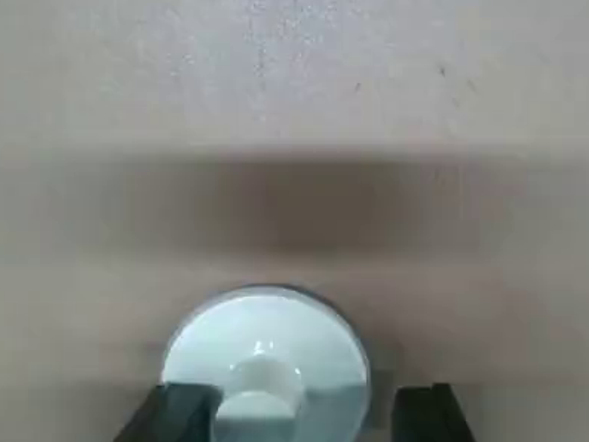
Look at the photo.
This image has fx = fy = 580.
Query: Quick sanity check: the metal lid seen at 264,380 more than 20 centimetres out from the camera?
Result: no
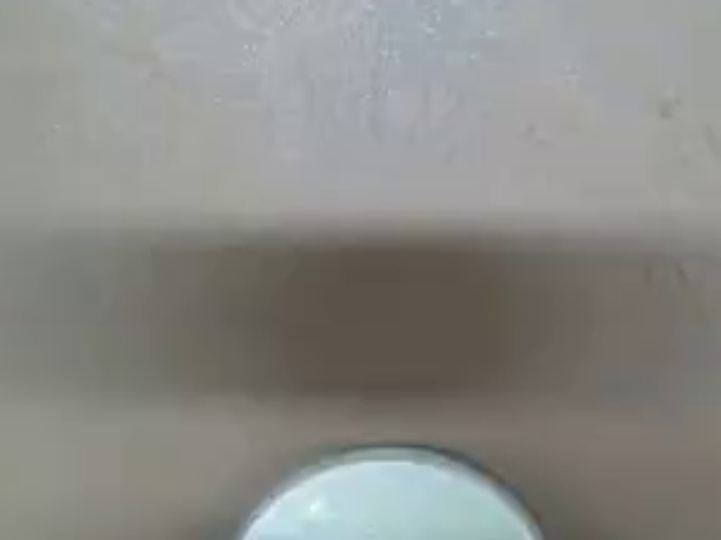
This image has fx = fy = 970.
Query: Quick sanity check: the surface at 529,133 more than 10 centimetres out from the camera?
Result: yes
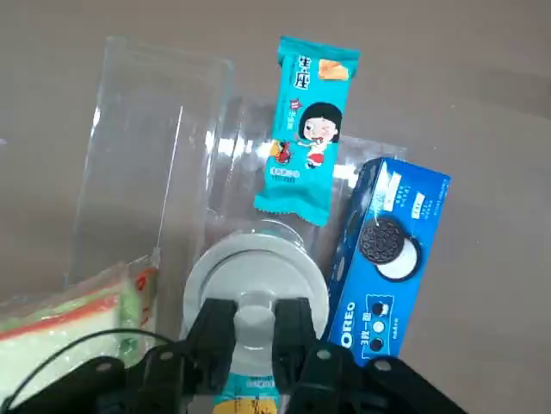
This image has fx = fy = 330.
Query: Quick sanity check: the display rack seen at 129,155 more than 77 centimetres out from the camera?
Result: no
